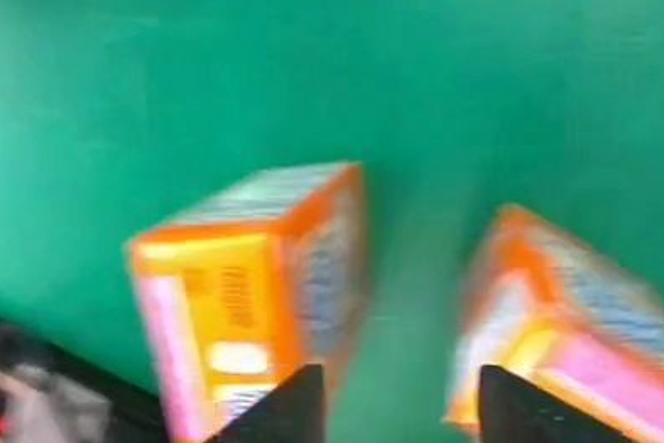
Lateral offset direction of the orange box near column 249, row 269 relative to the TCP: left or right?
left
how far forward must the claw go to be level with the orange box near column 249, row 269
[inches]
about 1.5 inches
